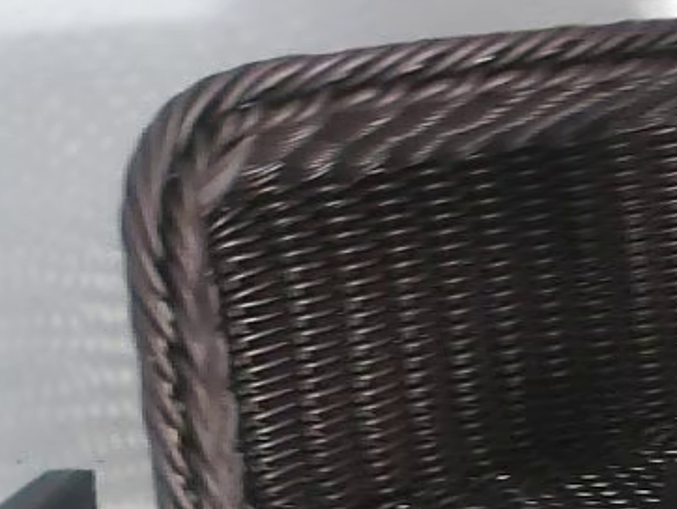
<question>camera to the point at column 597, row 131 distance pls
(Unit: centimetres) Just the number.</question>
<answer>35.3</answer>
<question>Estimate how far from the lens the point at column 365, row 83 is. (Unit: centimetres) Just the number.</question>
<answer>22.6</answer>
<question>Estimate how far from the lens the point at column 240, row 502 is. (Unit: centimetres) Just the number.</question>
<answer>29.9</answer>
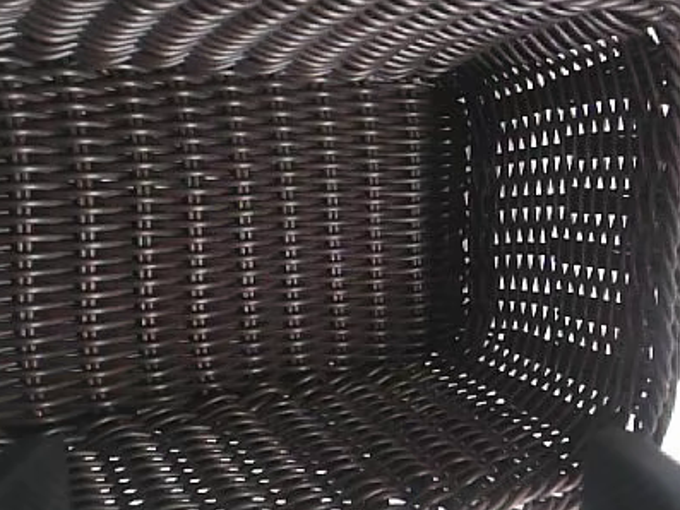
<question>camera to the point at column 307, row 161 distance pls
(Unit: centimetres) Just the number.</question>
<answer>34.1</answer>
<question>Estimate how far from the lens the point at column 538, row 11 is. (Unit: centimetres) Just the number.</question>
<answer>28.8</answer>
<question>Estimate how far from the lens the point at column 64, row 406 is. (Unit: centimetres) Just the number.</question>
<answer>29.5</answer>
